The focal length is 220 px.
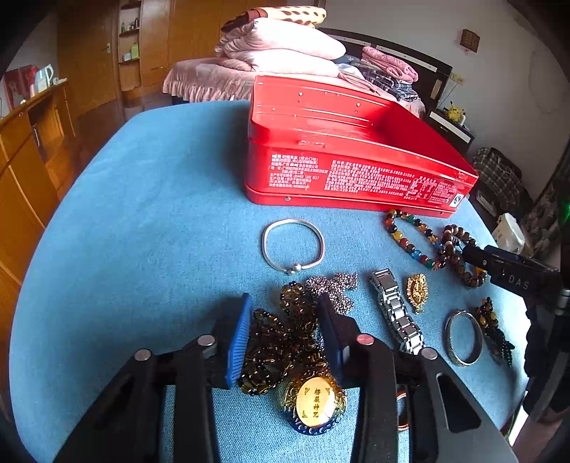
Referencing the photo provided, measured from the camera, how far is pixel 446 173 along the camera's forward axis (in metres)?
0.156

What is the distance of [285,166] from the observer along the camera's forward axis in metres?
0.147

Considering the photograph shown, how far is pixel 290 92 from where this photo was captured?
0.280 meters

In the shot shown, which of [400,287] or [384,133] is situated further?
[384,133]

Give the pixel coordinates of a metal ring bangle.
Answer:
[463,338]

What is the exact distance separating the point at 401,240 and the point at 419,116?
7.035ft

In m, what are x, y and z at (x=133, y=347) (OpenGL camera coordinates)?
(-0.087, -0.060, -0.093)

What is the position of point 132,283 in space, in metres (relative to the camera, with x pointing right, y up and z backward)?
(-0.101, -0.027, -0.117)

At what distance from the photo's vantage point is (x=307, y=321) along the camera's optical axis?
0.115 metres

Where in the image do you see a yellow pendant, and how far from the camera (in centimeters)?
(315, 402), 8.6 centimeters

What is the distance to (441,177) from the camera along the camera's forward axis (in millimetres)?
160

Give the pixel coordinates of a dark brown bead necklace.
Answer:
[285,338]

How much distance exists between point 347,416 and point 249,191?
16.9 centimetres

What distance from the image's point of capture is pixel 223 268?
0.136 meters

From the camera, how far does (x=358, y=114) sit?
1.034 feet

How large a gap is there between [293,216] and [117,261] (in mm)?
141

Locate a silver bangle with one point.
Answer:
(292, 246)

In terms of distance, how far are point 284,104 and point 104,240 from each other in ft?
1.013

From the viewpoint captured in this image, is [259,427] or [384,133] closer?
[259,427]

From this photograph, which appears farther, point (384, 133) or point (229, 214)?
point (384, 133)

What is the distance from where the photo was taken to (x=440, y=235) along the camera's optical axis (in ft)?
0.618
